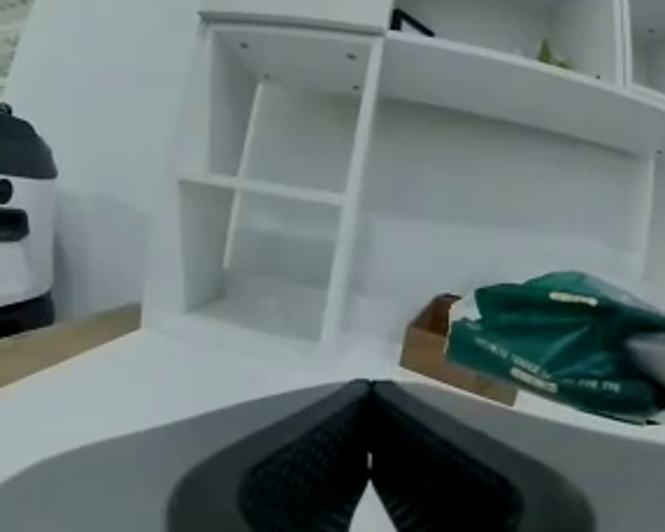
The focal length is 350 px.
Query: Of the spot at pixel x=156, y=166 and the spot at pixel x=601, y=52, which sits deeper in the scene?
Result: spot at pixel x=156, y=166
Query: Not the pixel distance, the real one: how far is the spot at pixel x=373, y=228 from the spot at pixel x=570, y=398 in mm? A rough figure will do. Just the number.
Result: 592
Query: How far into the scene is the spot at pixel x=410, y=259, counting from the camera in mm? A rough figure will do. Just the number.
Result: 742
